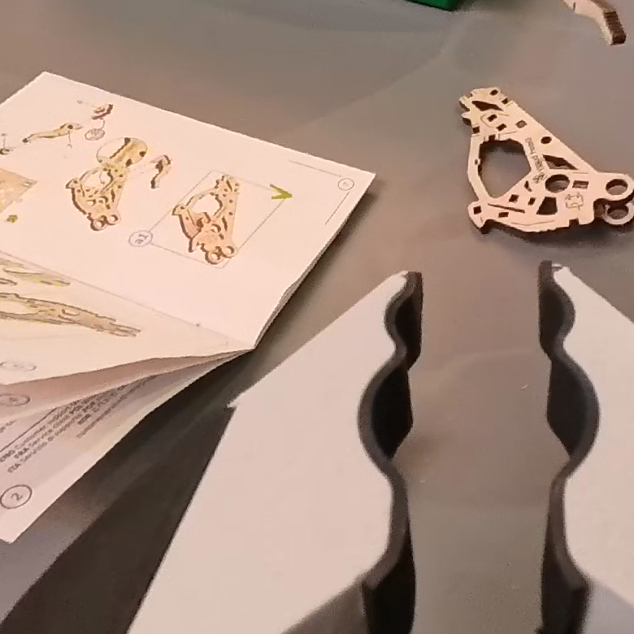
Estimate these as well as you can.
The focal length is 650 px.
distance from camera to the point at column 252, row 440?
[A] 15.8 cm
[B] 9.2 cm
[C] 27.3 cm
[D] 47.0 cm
[B] 9.2 cm
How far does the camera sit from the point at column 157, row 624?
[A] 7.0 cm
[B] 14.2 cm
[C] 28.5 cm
[A] 7.0 cm
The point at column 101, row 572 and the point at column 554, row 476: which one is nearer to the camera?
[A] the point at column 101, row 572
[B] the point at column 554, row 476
[A] the point at column 101, row 572
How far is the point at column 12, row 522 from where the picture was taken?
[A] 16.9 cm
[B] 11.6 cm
[A] 16.9 cm
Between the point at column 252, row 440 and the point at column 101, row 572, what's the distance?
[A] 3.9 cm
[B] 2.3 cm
[B] 2.3 cm
